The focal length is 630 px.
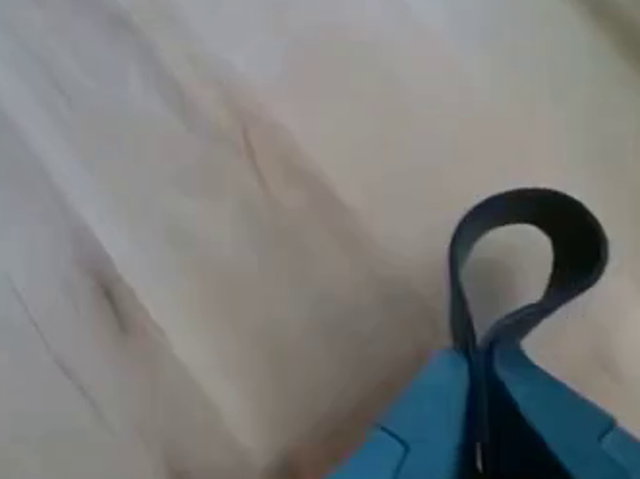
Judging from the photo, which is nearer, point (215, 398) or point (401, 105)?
point (215, 398)

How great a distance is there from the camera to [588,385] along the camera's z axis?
0.12 m

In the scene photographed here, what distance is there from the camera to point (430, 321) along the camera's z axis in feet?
0.41

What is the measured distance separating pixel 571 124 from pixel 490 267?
0.04m

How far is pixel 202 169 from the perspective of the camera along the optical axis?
135 millimetres

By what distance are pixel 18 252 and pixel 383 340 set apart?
2.73 inches

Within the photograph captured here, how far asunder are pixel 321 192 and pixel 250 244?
0.061ft

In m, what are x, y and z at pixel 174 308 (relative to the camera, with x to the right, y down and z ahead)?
(-0.026, 0.013, 0.123)

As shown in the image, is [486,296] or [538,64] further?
[538,64]

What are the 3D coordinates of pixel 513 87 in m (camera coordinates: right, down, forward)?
(0.047, -0.037, 0.150)

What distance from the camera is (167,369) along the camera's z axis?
0.387 feet

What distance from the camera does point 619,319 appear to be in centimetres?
12.7

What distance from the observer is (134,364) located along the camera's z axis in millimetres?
118

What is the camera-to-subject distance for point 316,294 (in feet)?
0.41

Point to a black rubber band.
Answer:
(526, 265)

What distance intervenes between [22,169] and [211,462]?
68 millimetres

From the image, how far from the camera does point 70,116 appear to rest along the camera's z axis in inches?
5.42
